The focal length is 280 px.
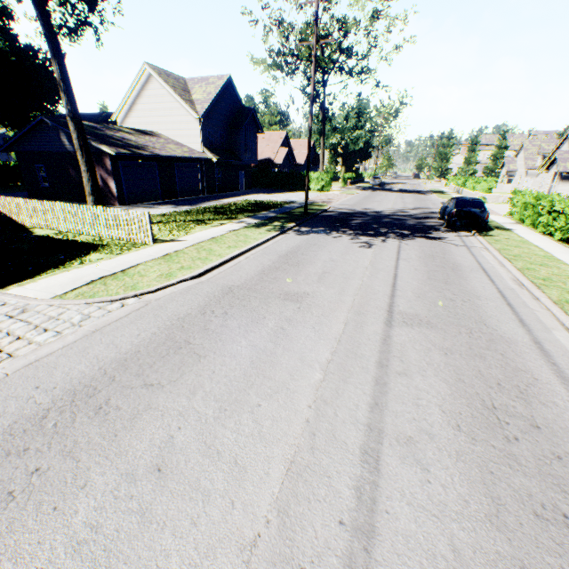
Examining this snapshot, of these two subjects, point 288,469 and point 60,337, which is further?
point 60,337

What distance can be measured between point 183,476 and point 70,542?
959 mm

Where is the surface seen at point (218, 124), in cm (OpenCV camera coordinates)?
(-675, -1636, 2900)

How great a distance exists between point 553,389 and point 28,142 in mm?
31391

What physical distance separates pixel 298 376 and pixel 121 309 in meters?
4.28

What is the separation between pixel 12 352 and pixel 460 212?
17651mm

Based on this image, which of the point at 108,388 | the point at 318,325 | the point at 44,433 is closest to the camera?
the point at 44,433

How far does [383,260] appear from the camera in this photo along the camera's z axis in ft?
33.3

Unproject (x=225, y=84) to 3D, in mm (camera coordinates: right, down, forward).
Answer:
(-5897, -19907, 28375)

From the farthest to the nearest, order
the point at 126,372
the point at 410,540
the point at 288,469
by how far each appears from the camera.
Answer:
the point at 126,372, the point at 288,469, the point at 410,540

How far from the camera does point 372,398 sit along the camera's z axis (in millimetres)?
4020

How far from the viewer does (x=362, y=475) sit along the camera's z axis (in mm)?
3018

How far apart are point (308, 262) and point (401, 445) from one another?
6870mm

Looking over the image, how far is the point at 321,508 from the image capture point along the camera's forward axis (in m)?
2.72

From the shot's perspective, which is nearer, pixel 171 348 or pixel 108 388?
pixel 108 388

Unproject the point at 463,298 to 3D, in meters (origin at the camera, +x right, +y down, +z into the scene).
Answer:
(4.62, 0.36, 7.33)

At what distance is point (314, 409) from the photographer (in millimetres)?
3824

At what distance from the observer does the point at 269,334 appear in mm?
5473

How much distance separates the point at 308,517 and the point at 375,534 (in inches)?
23.8

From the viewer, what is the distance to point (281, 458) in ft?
10.4

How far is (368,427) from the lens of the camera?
11.7 ft

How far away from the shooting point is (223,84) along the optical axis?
28.0m

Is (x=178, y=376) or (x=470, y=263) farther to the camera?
(x=470, y=263)
